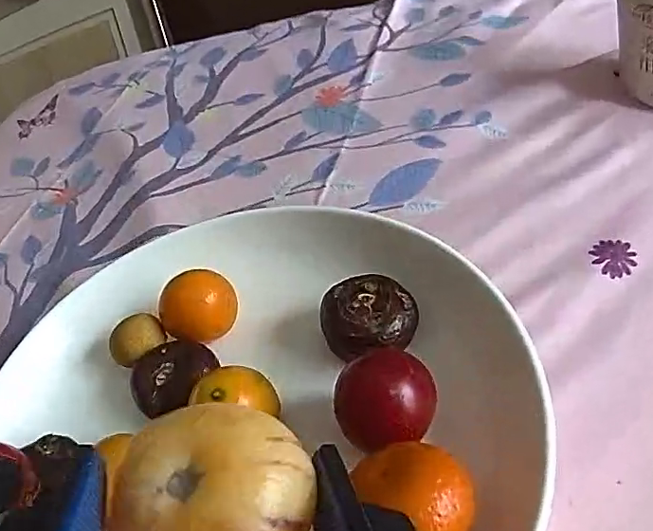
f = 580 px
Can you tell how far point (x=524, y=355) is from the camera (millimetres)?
205
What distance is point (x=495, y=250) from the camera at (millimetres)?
293
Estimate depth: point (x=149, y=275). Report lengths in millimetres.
298
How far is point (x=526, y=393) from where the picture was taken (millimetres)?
197
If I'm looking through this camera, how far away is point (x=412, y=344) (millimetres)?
248
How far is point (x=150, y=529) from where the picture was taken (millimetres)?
100
